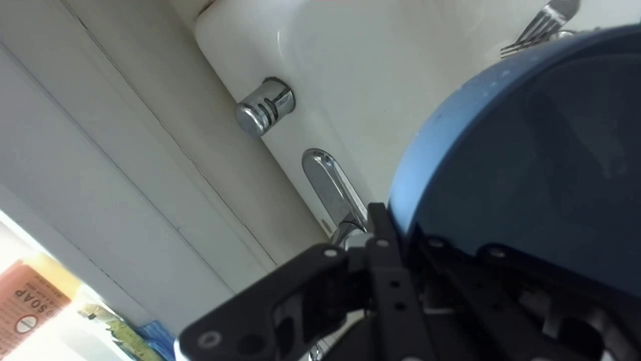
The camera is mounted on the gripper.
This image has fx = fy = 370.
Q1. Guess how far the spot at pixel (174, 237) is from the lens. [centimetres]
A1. I'd estimate 44.6 cm.

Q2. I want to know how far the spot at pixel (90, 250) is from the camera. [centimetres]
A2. It's about 37.2 cm away.

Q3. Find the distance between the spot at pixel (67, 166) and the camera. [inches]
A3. 14.3 in from the camera.

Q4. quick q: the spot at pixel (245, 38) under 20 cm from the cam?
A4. No.

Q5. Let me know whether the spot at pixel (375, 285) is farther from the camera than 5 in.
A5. No.

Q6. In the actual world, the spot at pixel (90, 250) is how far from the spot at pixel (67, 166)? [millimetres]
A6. The distance is about 88 mm.

